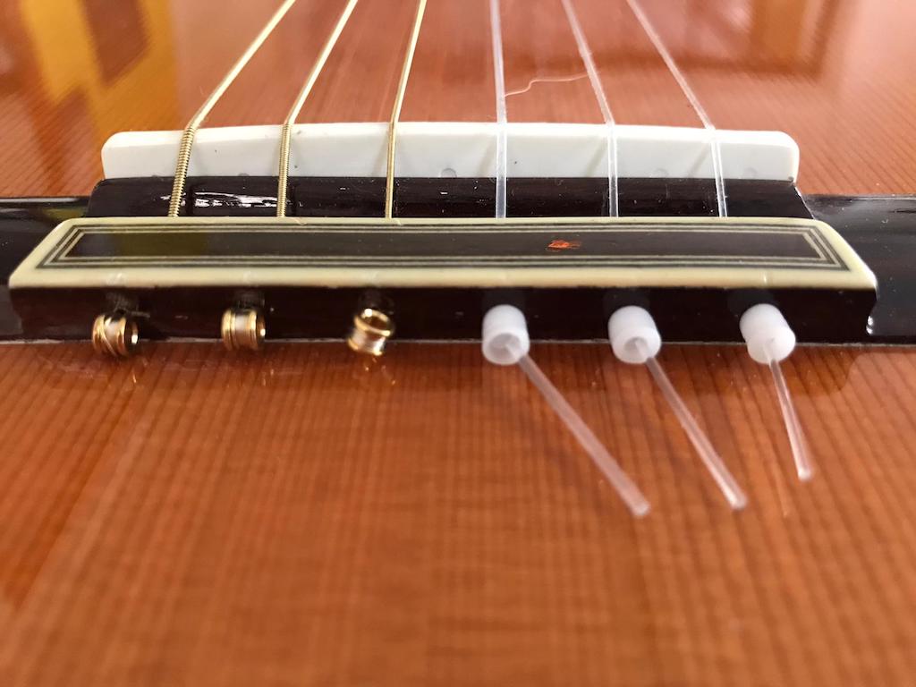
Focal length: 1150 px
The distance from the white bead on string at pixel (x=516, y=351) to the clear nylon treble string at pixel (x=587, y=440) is 0.4 inches.
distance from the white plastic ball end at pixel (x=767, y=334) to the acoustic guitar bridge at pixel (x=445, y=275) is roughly 1.2 inches
